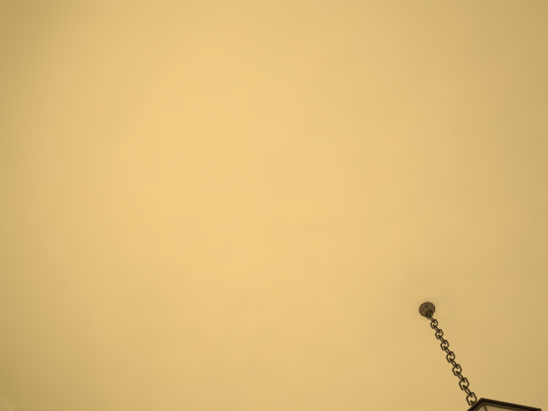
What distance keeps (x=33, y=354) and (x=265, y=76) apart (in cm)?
249

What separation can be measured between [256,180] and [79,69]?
1296mm

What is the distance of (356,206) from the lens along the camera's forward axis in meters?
4.98

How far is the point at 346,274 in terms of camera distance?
5.07m

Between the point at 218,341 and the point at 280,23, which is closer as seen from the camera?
the point at 280,23

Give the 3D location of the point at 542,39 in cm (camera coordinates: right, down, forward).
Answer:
(155, -94, 477)

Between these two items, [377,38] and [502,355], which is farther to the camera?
[502,355]

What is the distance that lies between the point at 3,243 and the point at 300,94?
2.21 m

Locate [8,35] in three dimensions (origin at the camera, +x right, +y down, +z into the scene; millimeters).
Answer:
(-1642, -1037, 4844)

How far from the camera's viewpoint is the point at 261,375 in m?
5.22

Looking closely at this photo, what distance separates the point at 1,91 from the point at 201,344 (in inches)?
82.2

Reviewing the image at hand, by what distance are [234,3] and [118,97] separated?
906mm

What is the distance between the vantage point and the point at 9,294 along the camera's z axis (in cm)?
516

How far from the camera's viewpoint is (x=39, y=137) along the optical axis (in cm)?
496

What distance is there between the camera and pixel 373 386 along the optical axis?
205 inches

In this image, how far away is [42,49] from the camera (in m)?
4.86

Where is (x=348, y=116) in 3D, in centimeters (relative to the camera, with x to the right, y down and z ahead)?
(45, -53, 488)

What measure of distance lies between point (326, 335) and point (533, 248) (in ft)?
4.69

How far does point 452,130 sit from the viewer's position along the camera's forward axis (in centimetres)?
488

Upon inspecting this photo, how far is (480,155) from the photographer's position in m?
4.90

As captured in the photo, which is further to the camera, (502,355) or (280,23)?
(502,355)
